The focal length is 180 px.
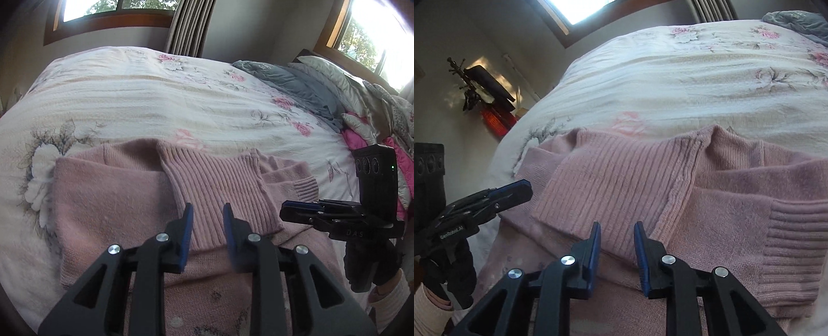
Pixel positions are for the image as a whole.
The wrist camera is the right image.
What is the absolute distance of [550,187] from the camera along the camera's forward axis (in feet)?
0.710

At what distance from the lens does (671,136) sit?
0.729ft

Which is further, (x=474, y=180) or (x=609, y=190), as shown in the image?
(x=474, y=180)

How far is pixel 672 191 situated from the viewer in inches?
6.64

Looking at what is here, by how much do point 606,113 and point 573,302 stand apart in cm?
30.1

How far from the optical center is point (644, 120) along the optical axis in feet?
0.858

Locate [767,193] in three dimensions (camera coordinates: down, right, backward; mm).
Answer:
(21, 137, -122)

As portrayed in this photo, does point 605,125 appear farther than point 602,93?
No

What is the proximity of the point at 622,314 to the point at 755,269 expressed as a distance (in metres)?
0.133

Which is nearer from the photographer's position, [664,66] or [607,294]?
[607,294]

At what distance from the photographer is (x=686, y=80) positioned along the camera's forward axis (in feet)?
0.963

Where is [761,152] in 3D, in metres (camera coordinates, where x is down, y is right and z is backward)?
(-0.022, 0.162, -0.155)

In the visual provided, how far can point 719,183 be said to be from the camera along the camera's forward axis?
159 mm

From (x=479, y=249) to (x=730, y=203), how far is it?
455mm

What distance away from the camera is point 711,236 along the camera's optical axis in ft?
0.437

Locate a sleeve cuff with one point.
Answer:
(798,238)

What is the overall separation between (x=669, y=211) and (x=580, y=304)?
0.485ft

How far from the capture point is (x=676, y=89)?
0.288m
